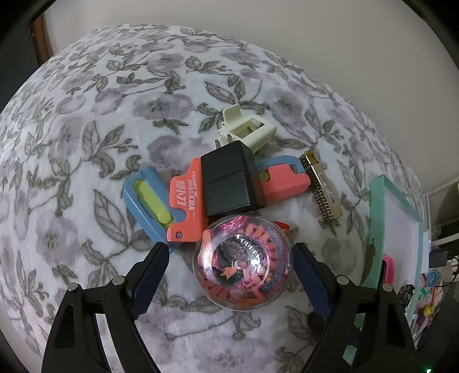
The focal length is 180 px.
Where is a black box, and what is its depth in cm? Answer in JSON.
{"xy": [230, 178], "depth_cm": 12.3}
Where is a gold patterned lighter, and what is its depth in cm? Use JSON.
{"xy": [322, 190], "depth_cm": 16.6}
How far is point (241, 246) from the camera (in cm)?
11.2
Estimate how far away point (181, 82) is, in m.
0.196
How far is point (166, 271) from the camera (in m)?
0.129
